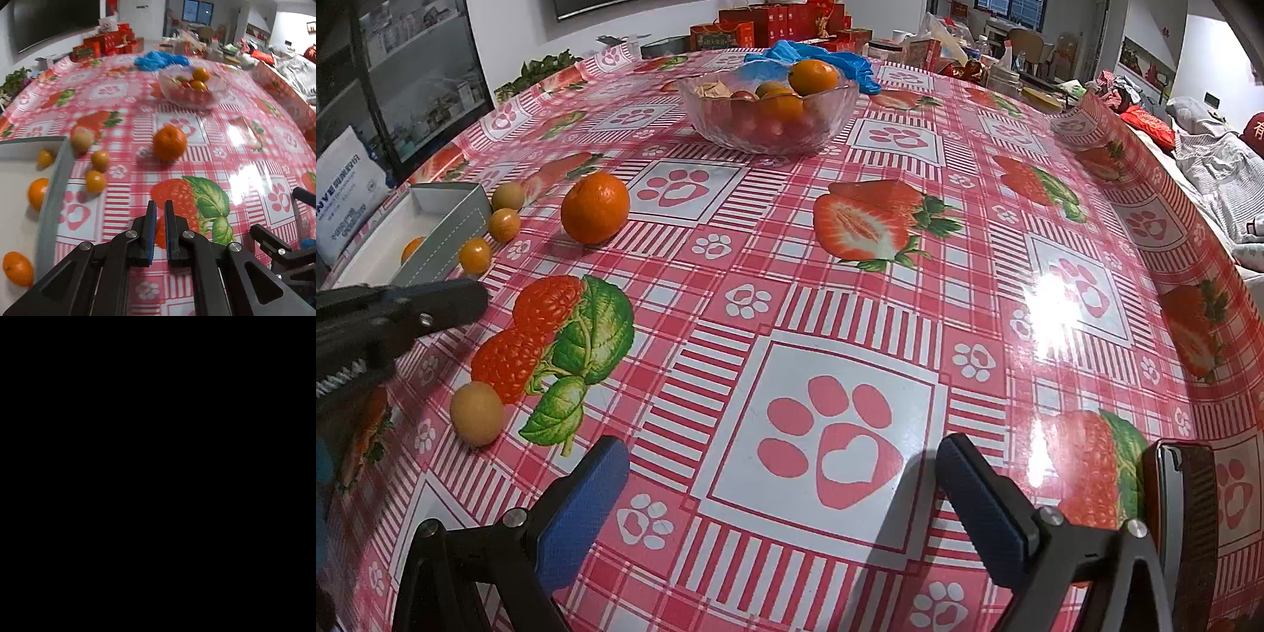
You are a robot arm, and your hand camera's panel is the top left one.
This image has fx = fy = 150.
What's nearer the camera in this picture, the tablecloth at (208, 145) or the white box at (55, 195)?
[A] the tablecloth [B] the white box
B
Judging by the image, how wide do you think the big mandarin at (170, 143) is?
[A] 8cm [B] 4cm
B
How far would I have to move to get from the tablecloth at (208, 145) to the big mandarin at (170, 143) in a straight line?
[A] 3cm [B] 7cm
B
